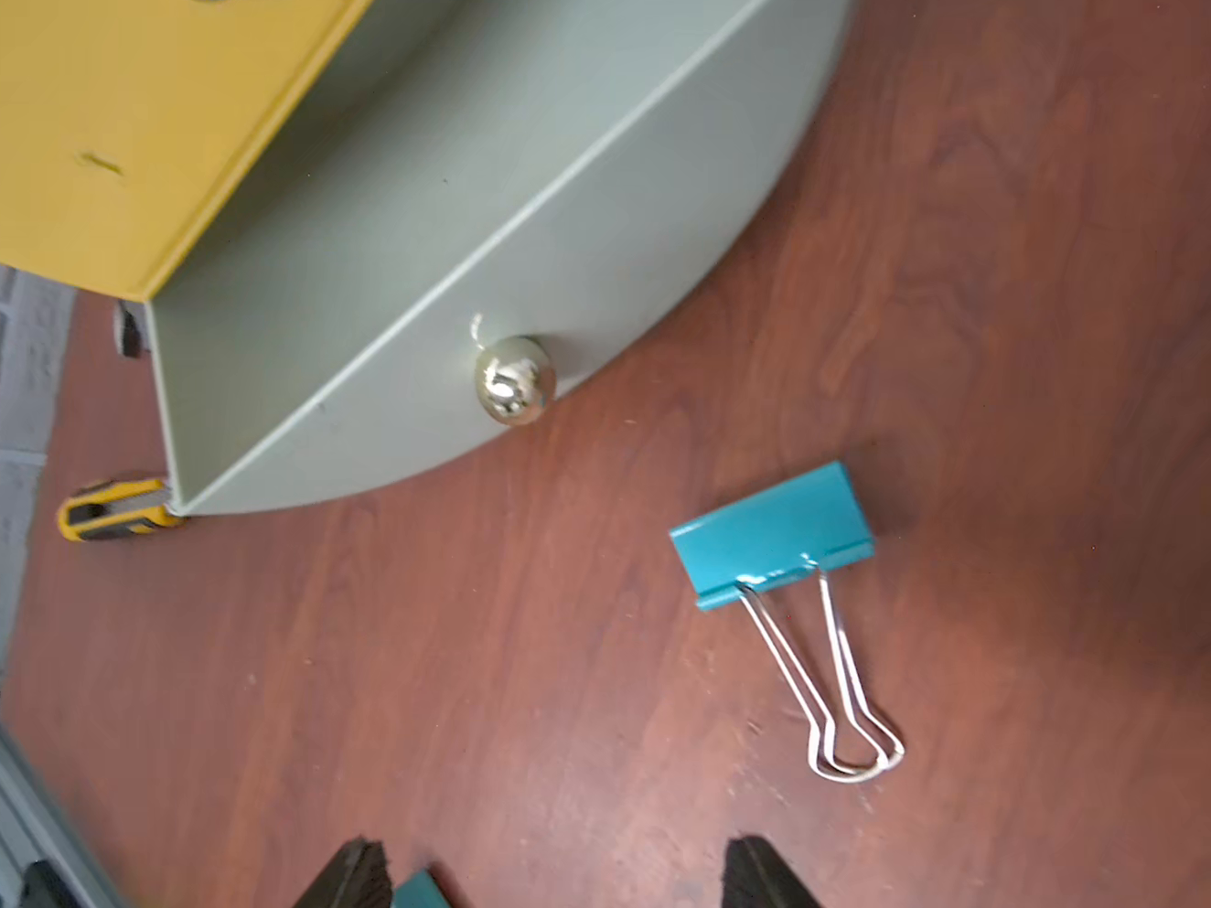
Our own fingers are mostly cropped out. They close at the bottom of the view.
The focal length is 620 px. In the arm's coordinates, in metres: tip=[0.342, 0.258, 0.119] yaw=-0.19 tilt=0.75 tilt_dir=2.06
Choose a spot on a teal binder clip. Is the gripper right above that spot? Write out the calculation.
Teal binder clip: at (784, 534)
Where the gripper would land: (745, 738)
Error right in the picture ≈ 0.017 m
Error up in the picture ≈ 0.057 m
Picture right, in the arm's axes = (cos(yaw), sin(yaw)) = (cos(-0.19), sin(-0.19)) = (0.982, -0.189)
Picture up, in the arm's axes = (-sin(yaw), cos(yaw)) = (0.189, 0.982)
Move = error right · picture right + error up · picture up = 0.017 · (0.982, -0.189) + 0.057 · (0.189, 0.982) = (0.027, 0.053) m
New position = tip + move = (0.342, 0.258) + (0.027, 0.053) = (0.369, 0.311) m
Distance to move = √(0.027² + 0.053²) = 0.059 m
Lined up (within 0.02 m)? 0.059 ≥ 0.02, so no
